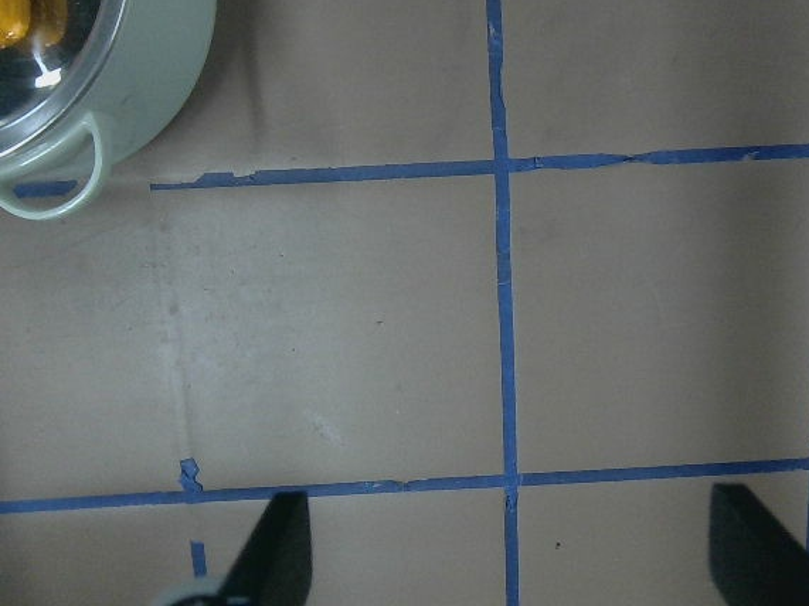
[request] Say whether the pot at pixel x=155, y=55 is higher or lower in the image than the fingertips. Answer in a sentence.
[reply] In the image, the pot at pixel x=155, y=55 appears higher than the fingertips.
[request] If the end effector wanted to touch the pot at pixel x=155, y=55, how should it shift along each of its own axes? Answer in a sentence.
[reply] The fingertips will meet the pot at pixel x=155, y=55 after a gripper-frame move of 18 cm to the left, 16 cm up and 22 cm forward.
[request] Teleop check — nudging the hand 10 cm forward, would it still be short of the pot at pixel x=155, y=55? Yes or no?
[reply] Yes
